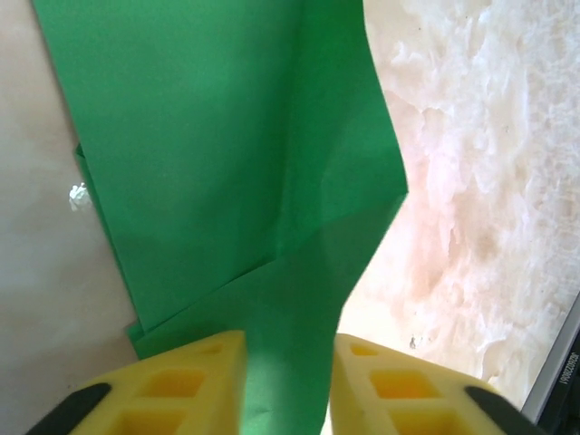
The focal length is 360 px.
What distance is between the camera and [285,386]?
0.329ft

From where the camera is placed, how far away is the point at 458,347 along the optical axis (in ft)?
0.653

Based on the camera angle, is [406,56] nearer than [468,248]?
Yes

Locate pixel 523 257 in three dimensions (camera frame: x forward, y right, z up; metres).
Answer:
(0.257, 0.174, -0.027)

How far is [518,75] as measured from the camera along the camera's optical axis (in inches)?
9.20

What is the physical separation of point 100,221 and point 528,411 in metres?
0.344

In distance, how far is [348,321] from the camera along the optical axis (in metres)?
0.139

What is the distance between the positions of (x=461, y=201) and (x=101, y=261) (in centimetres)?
17.8

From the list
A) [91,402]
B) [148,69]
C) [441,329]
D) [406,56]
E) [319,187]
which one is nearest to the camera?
[91,402]

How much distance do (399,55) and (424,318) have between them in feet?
0.401

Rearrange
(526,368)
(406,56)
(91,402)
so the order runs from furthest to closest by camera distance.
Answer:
(526,368), (406,56), (91,402)

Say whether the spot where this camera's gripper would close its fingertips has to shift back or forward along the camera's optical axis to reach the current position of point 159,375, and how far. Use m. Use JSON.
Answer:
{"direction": "back", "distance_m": 0.023}

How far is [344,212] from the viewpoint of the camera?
102 mm

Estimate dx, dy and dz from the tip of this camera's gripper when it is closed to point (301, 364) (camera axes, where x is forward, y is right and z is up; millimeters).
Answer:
(4, 4, -6)

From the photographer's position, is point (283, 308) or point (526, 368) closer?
point (283, 308)

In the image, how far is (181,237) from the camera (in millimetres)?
92

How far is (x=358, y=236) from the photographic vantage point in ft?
0.335

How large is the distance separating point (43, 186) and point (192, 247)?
3.6 cm

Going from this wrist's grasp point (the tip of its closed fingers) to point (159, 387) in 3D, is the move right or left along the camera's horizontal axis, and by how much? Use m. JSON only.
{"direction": "left", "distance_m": 0.026}

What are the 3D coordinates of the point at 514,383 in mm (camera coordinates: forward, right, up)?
(259, 169, -120)

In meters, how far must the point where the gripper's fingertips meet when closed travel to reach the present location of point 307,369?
0.009

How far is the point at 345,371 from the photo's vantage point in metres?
0.073

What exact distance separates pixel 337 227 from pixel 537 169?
0.244 m

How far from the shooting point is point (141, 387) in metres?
0.066

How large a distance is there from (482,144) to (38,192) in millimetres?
215

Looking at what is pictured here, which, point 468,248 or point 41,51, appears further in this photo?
point 468,248

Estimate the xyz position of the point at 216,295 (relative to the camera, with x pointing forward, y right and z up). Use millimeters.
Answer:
(96, -18, -20)
